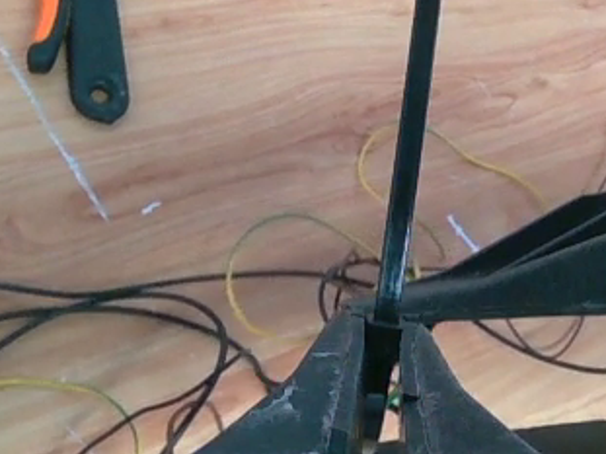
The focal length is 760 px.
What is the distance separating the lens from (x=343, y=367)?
11.4 cm

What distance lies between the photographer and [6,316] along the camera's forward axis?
292 millimetres

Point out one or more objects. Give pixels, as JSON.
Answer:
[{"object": "zip tie", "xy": [419, 24]}]

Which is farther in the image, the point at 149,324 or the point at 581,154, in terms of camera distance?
the point at 581,154

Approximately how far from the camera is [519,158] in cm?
42.5

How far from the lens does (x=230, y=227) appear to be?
0.34 metres

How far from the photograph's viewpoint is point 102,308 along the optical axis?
305 mm

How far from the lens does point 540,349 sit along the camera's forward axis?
0.37m

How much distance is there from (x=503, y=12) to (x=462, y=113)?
9.7cm

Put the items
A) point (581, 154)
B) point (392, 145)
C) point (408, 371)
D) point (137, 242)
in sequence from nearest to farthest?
1. point (408, 371)
2. point (137, 242)
3. point (392, 145)
4. point (581, 154)

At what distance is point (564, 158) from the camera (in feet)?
1.44

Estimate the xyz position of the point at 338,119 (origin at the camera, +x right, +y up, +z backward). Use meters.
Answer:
(0.019, 0.054, -0.390)

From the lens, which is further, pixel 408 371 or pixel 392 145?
pixel 392 145

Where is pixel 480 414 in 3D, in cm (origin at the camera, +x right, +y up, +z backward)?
(2.3, -2.4, -9.5)

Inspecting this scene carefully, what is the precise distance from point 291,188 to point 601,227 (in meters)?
0.20

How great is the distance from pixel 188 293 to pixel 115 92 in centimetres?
9.5

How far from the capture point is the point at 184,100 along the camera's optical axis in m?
0.36

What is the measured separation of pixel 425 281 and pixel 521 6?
0.35 meters
